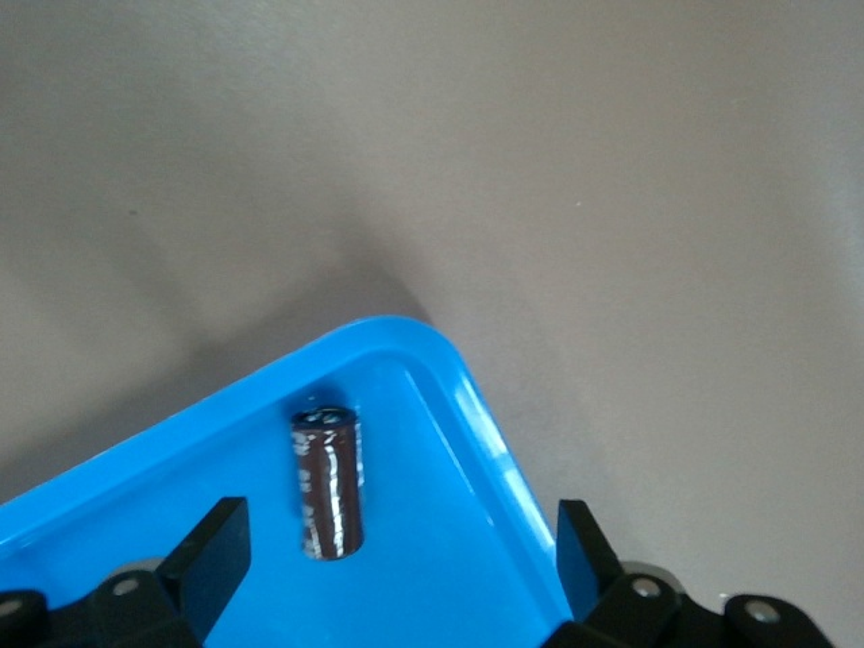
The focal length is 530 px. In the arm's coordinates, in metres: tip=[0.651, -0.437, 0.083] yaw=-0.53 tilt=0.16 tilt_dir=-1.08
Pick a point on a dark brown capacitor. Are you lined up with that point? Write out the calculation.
Dark brown capacitor: pixel (326, 432)
Spot straight below the gripper: (389, 431)
Error right in the picture ≈ -0.027 m
Error up in the picture ≈ 0.012 m
Picture right, in the arm's axes = (cos(yaw), sin(yaw)) = (cos(-0.53), sin(-0.53)) = (0.863, -0.506)
Picture up, in the arm's axes = (-sin(yaw), cos(yaw)) = (0.506, 0.863)
Move = error right × picture right + error up × picture up = -0.027 × (0.863, -0.506) + 0.012 × (0.506, 0.863) = (-0.017, 0.024) m
New position = tip + move = (0.651, -0.437) + (-0.017, 0.024) = (0.634, -0.413) m
Length of the move = √((-0.017)² + 0.024²) = 0.029 m
Lined up (within 0.02 m)? 0.029 ≥ 0.02, so no
